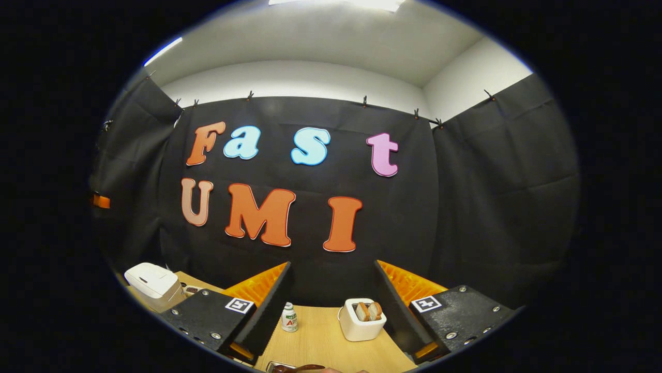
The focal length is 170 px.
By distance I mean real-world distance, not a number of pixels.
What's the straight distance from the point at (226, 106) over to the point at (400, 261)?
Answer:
approx. 1.490 m
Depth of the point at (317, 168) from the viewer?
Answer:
approx. 0.795 m
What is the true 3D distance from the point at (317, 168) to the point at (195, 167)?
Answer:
approx. 0.732 m
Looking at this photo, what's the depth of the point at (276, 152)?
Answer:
approx. 0.786 m
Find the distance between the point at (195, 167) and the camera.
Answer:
approx. 0.707 m
